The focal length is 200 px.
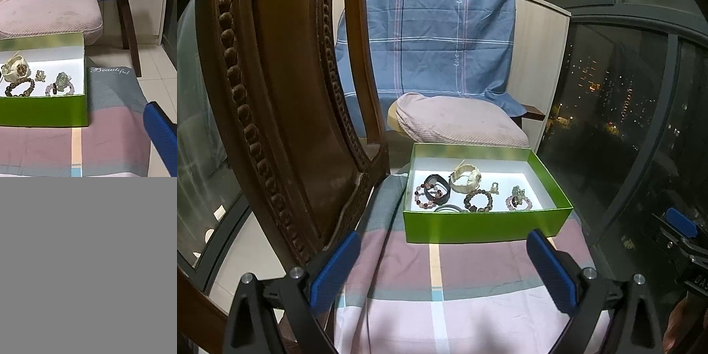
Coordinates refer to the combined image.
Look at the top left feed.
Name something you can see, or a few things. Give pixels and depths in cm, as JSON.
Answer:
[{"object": "pink cushion", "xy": [41, 15], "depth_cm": 51.3}]

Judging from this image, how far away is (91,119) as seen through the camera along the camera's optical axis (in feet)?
1.12

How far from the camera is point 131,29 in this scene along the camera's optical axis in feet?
3.15

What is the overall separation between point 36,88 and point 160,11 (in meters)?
1.05

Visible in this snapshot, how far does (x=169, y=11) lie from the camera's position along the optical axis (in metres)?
1.14

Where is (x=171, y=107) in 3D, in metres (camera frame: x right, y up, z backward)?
(0.399, -0.105, -0.918)

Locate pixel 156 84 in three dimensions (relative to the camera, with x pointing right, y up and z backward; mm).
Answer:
(362, 12, -1044)

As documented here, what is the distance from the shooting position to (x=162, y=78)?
1070 millimetres

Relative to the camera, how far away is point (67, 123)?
32.4 centimetres

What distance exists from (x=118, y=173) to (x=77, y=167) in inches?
2.29

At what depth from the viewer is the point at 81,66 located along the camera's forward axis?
0.45 meters

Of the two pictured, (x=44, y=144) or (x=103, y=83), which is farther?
(x=103, y=83)

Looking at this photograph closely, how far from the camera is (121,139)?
30.7 centimetres

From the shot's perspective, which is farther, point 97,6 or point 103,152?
point 97,6

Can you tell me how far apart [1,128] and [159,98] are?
0.81m

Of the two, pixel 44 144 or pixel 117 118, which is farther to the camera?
pixel 117 118

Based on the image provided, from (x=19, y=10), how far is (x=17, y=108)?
0.38 meters

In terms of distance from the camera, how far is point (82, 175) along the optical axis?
0.27 meters
